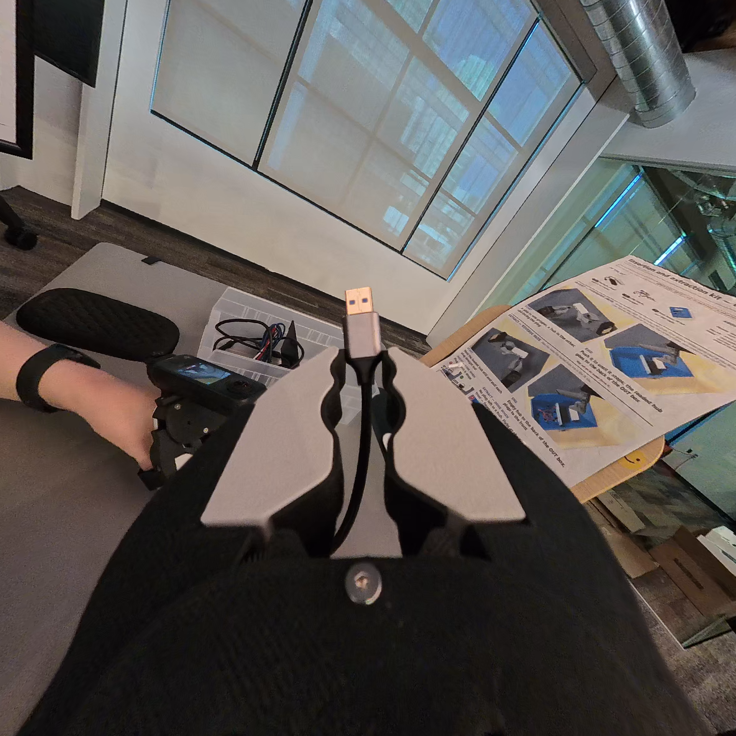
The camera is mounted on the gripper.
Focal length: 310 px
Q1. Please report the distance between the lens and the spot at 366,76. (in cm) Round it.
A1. Somewhere near 236 centimetres.

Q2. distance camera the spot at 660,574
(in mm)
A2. About 2334 millimetres.

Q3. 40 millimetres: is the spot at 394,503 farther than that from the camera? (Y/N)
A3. Y

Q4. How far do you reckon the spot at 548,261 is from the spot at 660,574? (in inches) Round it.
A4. The distance is about 131 inches.

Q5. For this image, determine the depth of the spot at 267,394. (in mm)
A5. The depth is 100 millimetres.

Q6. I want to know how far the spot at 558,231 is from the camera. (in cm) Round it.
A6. Roughly 319 centimetres from the viewpoint.

